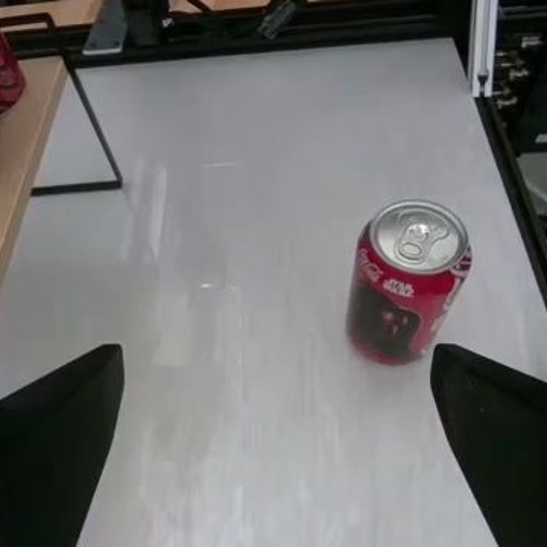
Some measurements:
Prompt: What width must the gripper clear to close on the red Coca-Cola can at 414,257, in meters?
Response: About 0.06 m

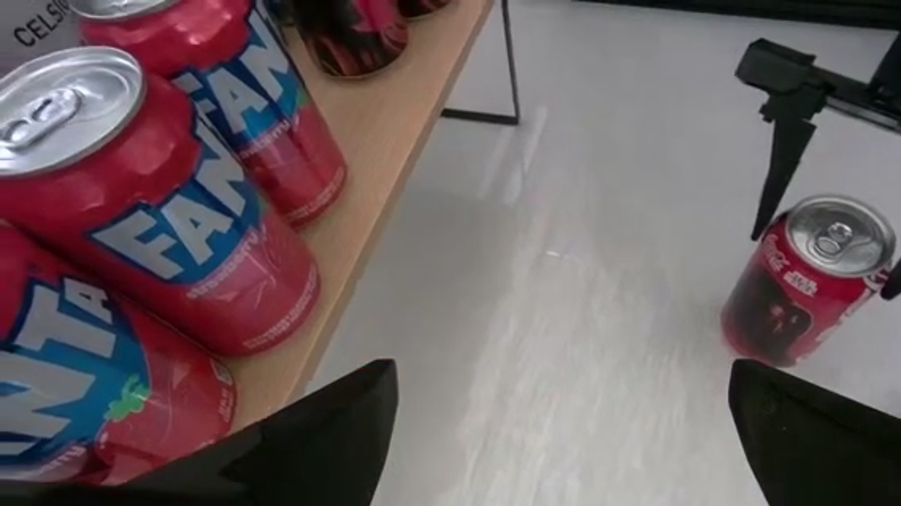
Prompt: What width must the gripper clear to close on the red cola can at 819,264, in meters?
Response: About 0.06 m

